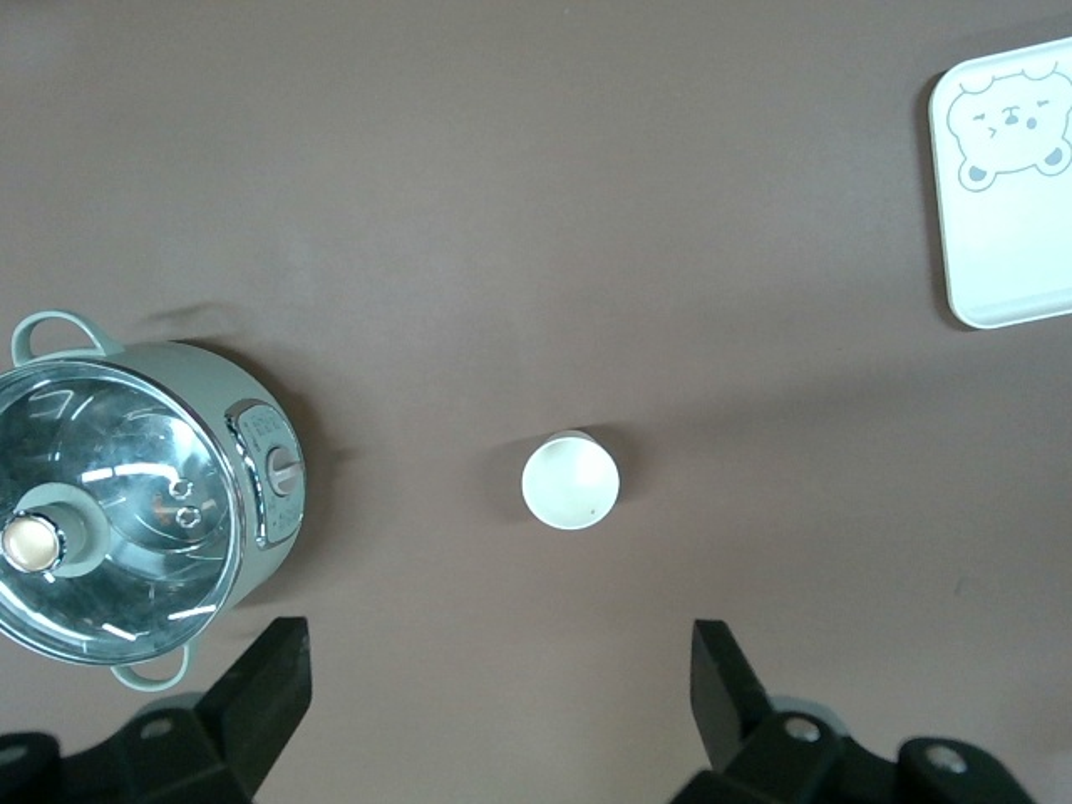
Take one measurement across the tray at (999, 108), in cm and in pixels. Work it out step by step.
Real span ≈ 22.2 cm
Edge pixels: (1000, 54), (1000, 325)
Span in the image = 325 - 54 = 271 px
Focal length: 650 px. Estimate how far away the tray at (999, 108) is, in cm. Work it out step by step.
Depth = focal length * real span / span in the image = 650 * 22.2 / 271 = 53.2 cm
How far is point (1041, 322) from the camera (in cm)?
56.6
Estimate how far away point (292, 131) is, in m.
0.567
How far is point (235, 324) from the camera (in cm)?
59.7
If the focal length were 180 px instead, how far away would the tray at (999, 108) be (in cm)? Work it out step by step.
Depth = focal length * real span / span in the image = 180 * 22.2 / 271 = 14.7 cm
